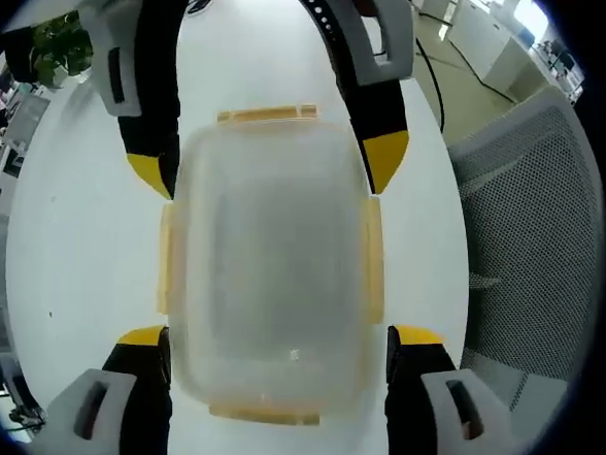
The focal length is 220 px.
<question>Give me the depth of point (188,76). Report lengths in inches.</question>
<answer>8.9 in</answer>
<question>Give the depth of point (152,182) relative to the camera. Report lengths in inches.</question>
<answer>3.9 in</answer>
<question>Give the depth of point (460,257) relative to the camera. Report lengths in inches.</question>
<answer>6.7 in</answer>
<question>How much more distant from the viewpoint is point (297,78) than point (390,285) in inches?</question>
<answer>1.8 in</answer>
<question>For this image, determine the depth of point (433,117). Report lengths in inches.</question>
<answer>7.9 in</answer>
